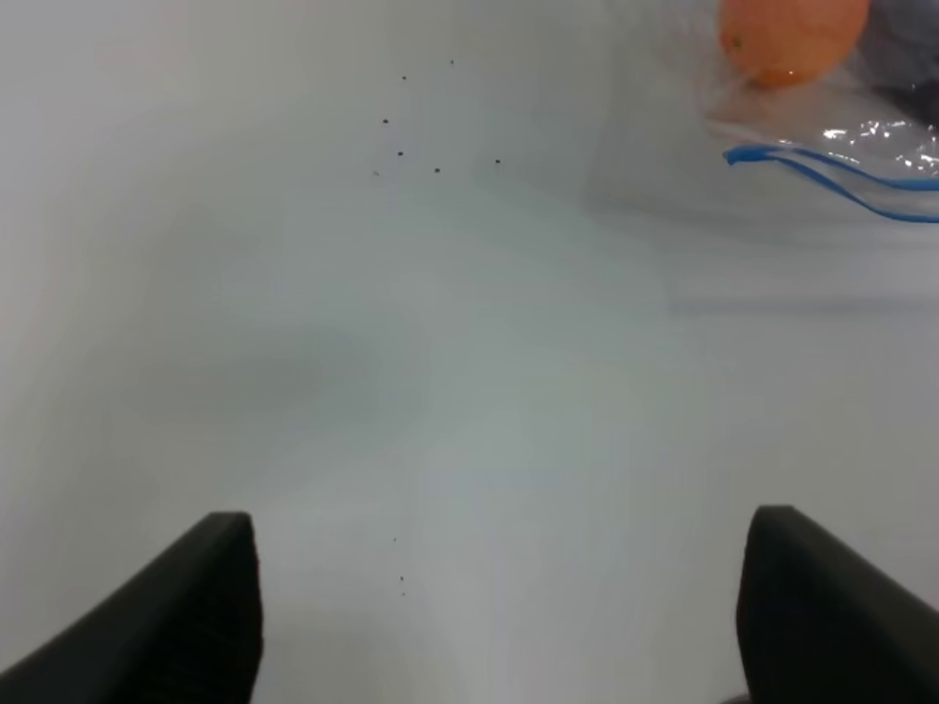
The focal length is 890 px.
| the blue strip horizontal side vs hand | right |
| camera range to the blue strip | 19.3 inches |
